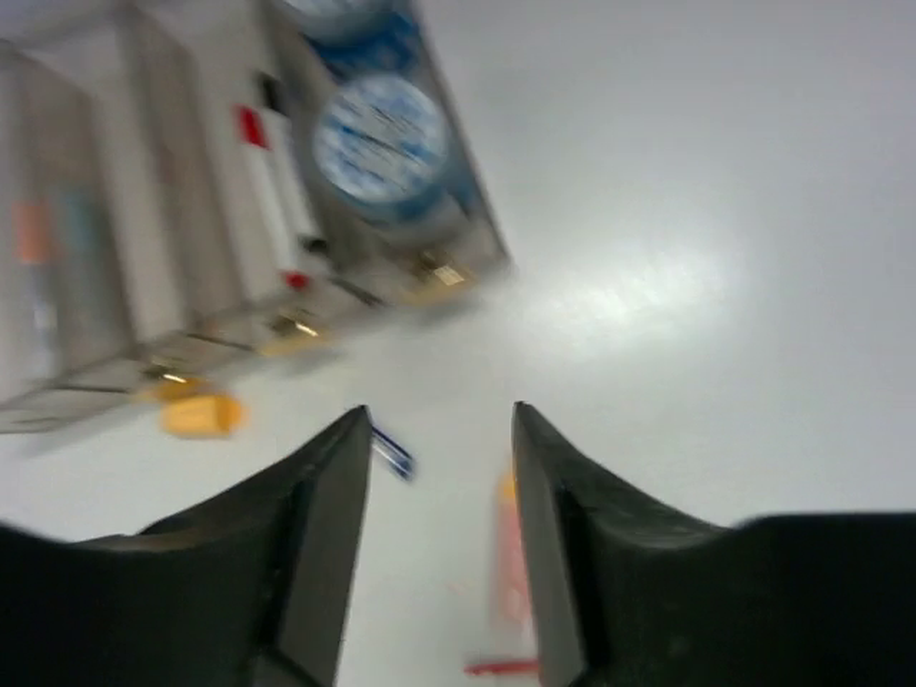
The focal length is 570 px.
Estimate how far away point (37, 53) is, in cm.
40.1
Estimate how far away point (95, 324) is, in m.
0.356
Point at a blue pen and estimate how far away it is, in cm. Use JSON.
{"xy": [390, 450], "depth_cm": 30.9}
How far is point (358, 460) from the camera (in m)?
0.126
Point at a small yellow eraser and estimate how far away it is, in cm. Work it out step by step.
Position in the image: (211, 415)
Edge pixels: (161, 415), (242, 415)
Span in the image = 242 - 161 = 81 px
Actual span ≈ 4.5 cm
Depth = focal length · actual span / span in the image = 570 · 4.5 / 81 = 31.7 cm
